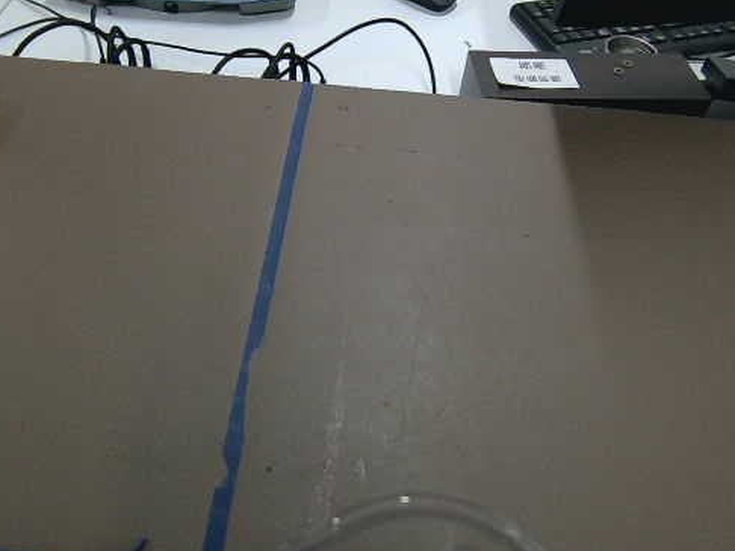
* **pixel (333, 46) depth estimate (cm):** 80.4
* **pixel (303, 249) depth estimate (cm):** 46.7
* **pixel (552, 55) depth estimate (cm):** 70.3
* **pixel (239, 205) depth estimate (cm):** 48.8
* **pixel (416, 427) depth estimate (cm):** 38.9
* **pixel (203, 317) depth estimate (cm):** 42.4
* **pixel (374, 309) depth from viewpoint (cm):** 43.9
